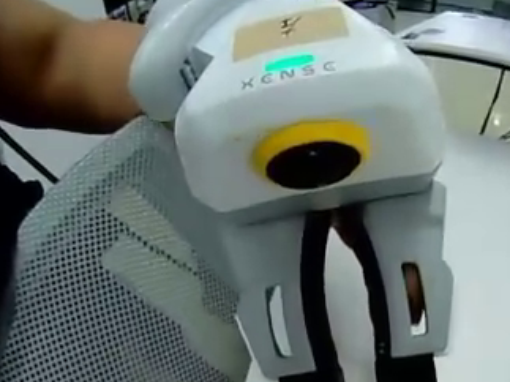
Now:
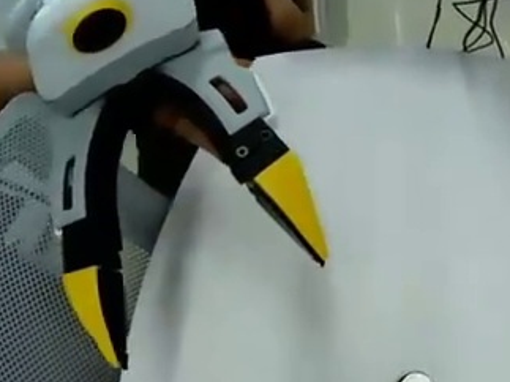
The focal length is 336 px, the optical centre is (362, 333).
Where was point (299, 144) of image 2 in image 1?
hidden
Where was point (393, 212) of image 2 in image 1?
[490, 311]
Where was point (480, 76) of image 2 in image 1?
out of view
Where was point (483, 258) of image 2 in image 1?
out of view
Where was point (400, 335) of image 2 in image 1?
out of view
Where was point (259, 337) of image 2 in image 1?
out of view
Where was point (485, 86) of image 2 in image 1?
out of view
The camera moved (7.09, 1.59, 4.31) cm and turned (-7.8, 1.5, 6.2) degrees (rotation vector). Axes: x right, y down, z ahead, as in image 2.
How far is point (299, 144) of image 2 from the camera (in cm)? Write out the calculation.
Match in image 1: hidden, so can't triangulate
Depth by eye ~ 23.8 cm
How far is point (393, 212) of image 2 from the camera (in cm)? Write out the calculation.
Match in image 1: (490, 311)
Lens distortion: too large to triangulate
Depth by eye ~ 20.8 cm
